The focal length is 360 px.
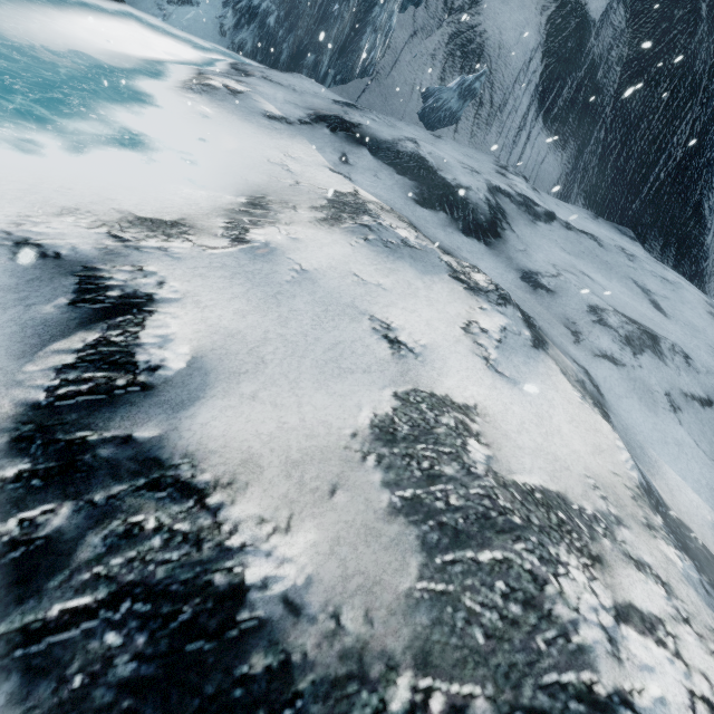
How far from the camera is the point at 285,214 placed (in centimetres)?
409

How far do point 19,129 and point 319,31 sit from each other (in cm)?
1042

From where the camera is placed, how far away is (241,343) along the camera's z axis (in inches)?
95.9

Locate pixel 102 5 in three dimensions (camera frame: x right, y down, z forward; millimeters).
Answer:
(-5813, -8026, 8141)

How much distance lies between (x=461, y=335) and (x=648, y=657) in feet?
7.72

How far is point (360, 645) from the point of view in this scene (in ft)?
4.57

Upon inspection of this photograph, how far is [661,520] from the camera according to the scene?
2461 mm

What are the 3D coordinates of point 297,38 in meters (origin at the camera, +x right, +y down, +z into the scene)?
(-1.78, -9.49, 10.64)

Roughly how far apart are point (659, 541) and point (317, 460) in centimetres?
212

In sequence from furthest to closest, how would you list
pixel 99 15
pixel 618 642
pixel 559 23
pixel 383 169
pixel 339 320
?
pixel 559 23 > pixel 99 15 > pixel 383 169 > pixel 339 320 > pixel 618 642

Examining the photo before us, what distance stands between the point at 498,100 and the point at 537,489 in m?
14.7

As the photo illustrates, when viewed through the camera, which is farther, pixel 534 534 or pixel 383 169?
pixel 383 169

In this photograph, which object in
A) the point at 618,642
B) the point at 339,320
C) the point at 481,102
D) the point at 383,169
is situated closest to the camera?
the point at 618,642

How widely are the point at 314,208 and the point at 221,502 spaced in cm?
383

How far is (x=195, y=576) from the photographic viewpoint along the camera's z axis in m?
1.45

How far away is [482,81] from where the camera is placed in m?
12.3

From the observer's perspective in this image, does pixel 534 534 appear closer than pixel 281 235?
Yes

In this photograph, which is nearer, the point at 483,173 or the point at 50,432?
the point at 50,432

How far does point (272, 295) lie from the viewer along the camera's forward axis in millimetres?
2895

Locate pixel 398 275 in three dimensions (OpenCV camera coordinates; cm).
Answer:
(44, -86, 377)

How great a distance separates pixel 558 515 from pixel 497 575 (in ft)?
2.00

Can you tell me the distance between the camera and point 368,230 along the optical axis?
13.9ft

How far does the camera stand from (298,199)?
15.3 feet
